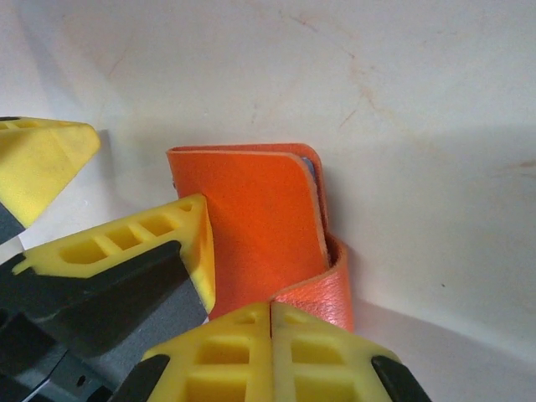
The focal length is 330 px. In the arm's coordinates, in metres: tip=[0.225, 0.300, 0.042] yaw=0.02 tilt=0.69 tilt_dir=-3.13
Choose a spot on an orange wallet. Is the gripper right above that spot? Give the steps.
Orange wallet: at (278, 253)
Spot straight below the gripper: (307, 285)
Gap right in the picture ≈ -0.013 m
Gap up in the picture ≈ 0.007 m
Picture right, in the arm's axes = (cos(yaw), sin(yaw)) = (cos(0.02), sin(0.02)) = (1.000, 0.020)
Picture up, in the arm's axes = (-sin(yaw), cos(yaw)) = (-0.020, 1.000)
Move = gap right × picture right + gap up × picture up = -0.013 × (1.000, 0.020) + 0.007 × (-0.020, 1.000) = (-0.013, 0.007) m
Target = tip + move = (0.225, 0.300) + (-0.013, 0.007) = (0.212, 0.307) m
Length of the move = √((-0.013)² + 0.007²) = 0.015 m
Lined up (within 0.02 m)? 0.015 < 0.02, so yes
